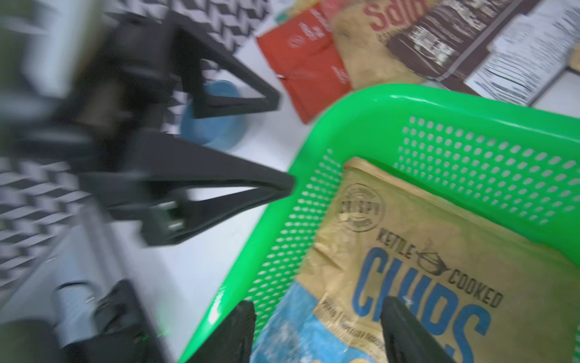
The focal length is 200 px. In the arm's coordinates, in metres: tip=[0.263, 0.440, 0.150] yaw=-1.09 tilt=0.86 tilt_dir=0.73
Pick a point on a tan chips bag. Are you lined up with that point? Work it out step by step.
Tan chips bag: at (488, 288)
Going straight down, the gripper lands at: (340, 290)
Offset right in the picture ≈ 0.116 m
Offset up in the picture ≈ 0.005 m
Picture right, in the arm's axes = (cos(yaw), sin(yaw)) = (cos(-1.09), sin(-1.09)) = (0.462, -0.887)
Picture up, in the arm's axes = (-sin(yaw), cos(yaw)) = (0.887, 0.462)
Move = offset right × picture right + offset up × picture up = 0.116 × (0.462, -0.887) + 0.005 × (0.887, 0.462) = (0.058, -0.101) m
Target = tip + move = (0.263, 0.440) + (0.058, -0.101) = (0.321, 0.339) m
Length of the move = √(0.058² + (-0.101)²) = 0.116 m
Lined up (within 0.02 m)? 0.116 ≥ 0.02, so no
